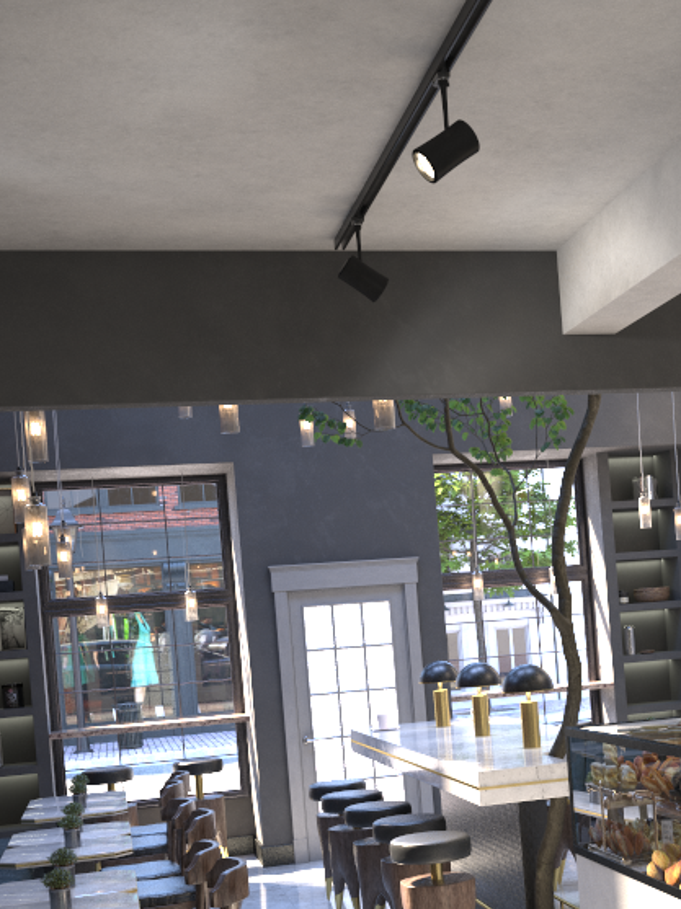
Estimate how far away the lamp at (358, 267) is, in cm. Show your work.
Edges: (355, 227), (386, 288)
True span ≈ 21.0 cm
Apparent span = √((386 − 355)² + (288 − 227)²) = 68 px
Focal length ≈ 1450 px
Distance from the camera = focal length × true span / apparent span = 1450 × 21.0 / 68 = 447.8 cm
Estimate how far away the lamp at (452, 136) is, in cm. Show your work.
Edges: (439, 78), (477, 152)
True span ≈ 19.0 cm
Apparent span = √((477 − 439)² + (152 − 78)²) = 83 px
Distance from the camera = focal length × true span / apparent span = 1450 × 19.0 / 83 = 331.9 cm
